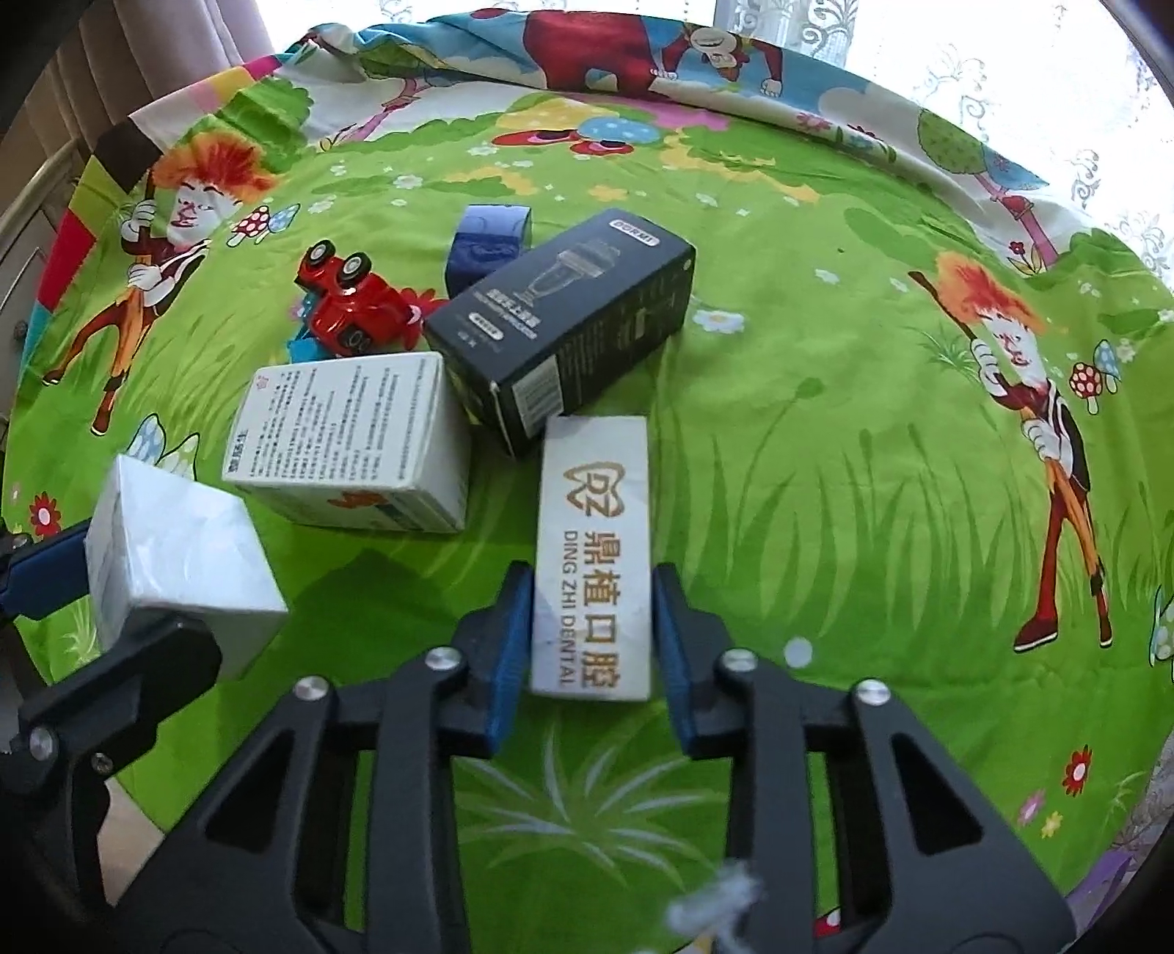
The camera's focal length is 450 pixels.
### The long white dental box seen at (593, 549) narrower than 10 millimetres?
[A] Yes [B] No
B

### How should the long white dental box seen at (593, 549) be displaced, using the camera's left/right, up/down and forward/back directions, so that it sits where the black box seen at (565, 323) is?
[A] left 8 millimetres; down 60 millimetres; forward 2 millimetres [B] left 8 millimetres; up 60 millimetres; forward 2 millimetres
B

